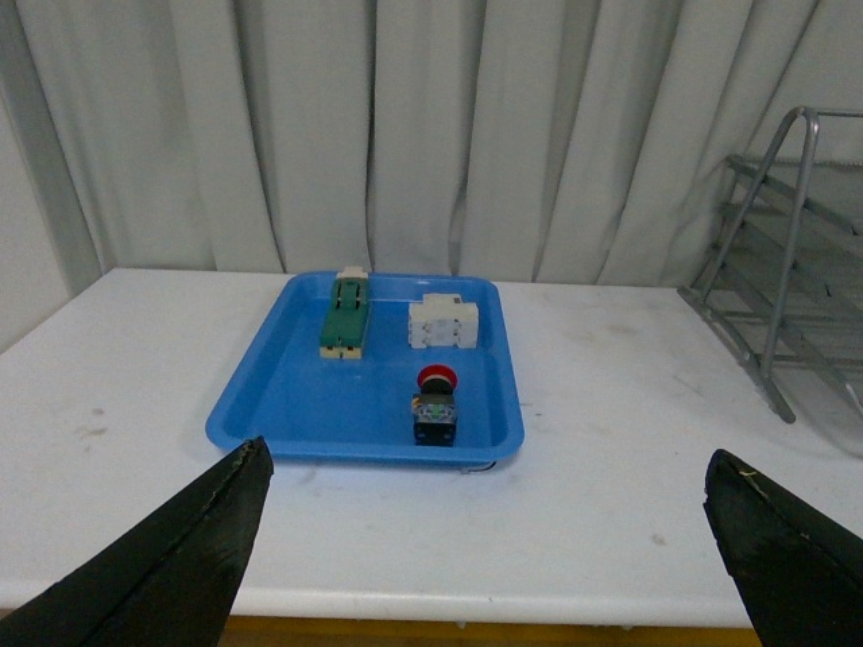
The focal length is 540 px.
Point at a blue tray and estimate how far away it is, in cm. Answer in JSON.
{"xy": [318, 410], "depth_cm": 50.8}
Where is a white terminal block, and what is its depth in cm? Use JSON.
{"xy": [445, 320], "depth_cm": 58.5}
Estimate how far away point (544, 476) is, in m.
0.446
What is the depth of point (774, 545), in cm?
8.2
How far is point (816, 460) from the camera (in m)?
0.472
